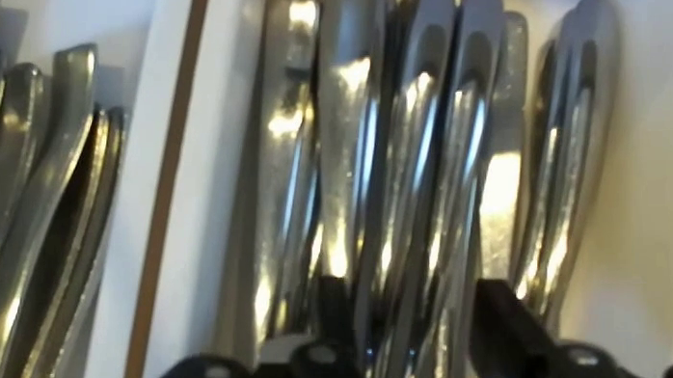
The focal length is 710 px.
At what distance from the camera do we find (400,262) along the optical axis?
0.624ft

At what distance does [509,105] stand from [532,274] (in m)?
0.049

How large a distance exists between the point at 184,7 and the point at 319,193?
5.8 centimetres

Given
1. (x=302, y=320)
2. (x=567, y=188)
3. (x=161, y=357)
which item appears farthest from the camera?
(x=567, y=188)

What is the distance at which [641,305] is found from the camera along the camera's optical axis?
18.4cm

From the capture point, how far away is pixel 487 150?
0.206 m

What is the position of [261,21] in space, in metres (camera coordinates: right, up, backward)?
(-0.020, 0.044, -0.192)

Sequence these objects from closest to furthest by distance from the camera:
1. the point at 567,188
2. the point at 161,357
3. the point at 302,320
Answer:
the point at 161,357 → the point at 302,320 → the point at 567,188

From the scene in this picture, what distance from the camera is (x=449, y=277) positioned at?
0.194 m

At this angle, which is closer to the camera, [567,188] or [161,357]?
[161,357]

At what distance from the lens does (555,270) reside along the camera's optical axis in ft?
0.651

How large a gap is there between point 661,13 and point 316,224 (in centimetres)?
11.1

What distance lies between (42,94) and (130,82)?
25mm

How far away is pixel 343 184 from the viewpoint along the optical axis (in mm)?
189

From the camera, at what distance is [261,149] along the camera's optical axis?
18.7 cm

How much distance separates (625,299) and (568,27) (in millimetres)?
84

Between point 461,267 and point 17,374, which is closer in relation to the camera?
point 17,374

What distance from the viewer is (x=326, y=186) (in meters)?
0.189

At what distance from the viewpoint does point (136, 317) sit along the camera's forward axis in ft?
0.497

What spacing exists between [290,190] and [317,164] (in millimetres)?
11

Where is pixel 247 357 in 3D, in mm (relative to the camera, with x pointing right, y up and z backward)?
(-23, -42, -175)

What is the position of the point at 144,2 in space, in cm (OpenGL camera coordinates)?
(-5.7, 5.5, -21.0)

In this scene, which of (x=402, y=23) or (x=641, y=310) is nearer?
(x=641, y=310)
